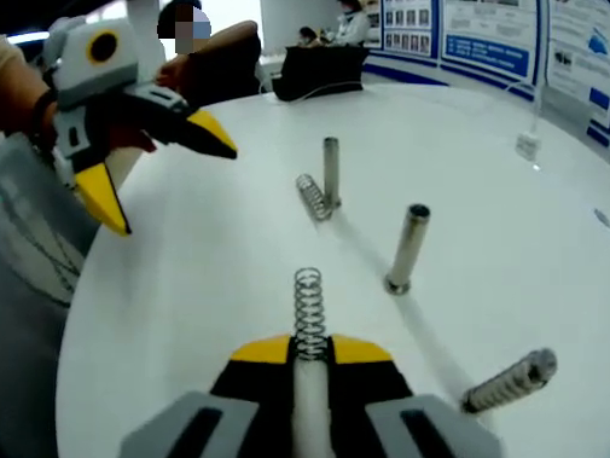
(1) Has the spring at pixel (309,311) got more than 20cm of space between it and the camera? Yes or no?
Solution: No.
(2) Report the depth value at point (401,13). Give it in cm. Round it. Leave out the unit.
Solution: 217
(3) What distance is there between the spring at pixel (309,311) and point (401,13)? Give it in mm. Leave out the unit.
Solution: 3620
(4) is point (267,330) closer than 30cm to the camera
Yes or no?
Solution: Yes.
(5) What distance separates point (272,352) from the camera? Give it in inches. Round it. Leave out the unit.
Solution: 3
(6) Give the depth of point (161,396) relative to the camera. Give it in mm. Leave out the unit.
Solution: 97
